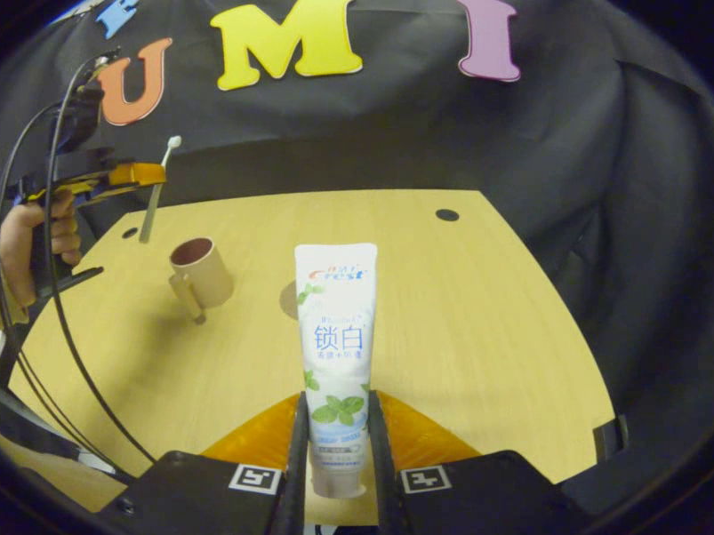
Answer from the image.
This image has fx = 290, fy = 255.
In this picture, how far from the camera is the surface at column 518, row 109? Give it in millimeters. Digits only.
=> 472
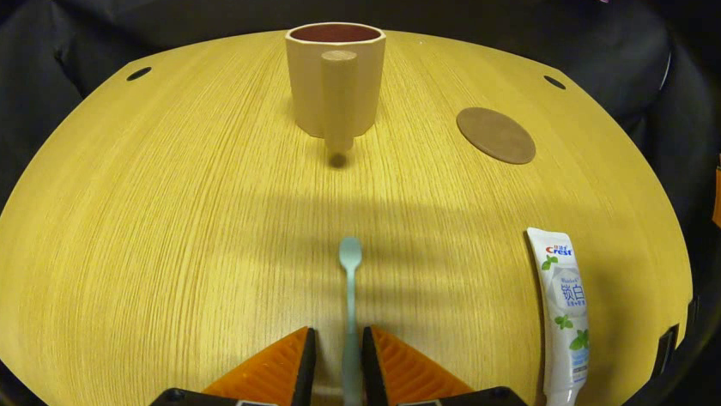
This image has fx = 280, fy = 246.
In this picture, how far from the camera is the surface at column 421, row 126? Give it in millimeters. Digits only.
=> 233
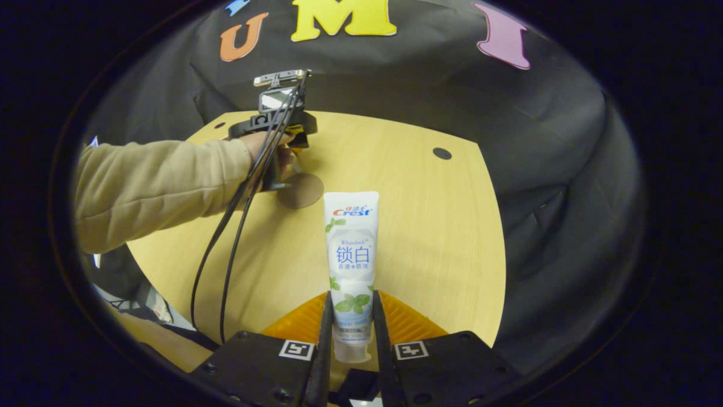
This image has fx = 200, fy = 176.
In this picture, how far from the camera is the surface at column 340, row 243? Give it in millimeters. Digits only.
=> 115
